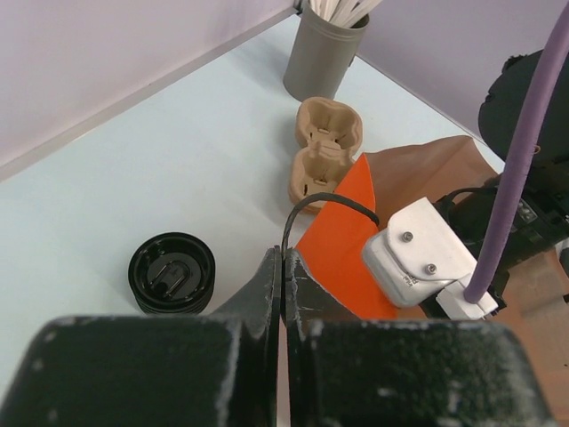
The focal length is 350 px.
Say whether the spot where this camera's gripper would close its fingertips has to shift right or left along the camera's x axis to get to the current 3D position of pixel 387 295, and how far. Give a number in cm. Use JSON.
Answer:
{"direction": "right", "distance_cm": 5.6}

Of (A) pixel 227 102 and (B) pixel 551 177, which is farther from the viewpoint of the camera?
(A) pixel 227 102

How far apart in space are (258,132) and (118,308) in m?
0.341

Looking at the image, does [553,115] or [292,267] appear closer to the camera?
[292,267]

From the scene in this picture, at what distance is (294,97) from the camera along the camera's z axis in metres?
0.649

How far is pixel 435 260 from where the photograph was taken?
0.574 ft

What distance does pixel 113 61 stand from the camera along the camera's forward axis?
49.8cm

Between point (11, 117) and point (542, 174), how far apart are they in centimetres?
54.2

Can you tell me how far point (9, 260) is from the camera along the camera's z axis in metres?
0.393

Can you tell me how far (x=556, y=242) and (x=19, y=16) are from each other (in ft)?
1.719

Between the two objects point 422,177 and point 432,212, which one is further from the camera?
point 422,177

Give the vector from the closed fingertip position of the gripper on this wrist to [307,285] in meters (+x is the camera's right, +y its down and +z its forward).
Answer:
(0.008, 0.002, -0.048)

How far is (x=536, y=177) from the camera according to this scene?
7.01 inches

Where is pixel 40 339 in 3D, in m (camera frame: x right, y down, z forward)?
(-0.024, 0.012, 0.034)

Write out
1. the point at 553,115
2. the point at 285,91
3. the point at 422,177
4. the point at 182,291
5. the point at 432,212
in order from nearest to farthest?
1. the point at 553,115
2. the point at 432,212
3. the point at 422,177
4. the point at 182,291
5. the point at 285,91

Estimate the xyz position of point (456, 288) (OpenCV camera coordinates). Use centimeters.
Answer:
(8.1, 3.5, 16.5)

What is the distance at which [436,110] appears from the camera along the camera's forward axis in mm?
751

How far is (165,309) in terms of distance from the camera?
0.358m

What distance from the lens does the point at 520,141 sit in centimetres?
12.0

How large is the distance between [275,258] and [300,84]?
55.7cm

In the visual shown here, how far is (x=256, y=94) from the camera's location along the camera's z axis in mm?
628

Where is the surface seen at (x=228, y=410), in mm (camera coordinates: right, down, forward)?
(-6, 19, 34)

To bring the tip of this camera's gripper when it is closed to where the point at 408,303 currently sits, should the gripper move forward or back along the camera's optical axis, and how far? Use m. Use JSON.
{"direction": "forward", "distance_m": 0.027}

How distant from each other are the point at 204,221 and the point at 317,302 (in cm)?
41.0

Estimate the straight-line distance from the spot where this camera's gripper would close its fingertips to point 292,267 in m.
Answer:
0.032

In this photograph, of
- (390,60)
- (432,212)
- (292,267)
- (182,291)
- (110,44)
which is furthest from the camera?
(390,60)

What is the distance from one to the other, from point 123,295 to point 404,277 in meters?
0.346
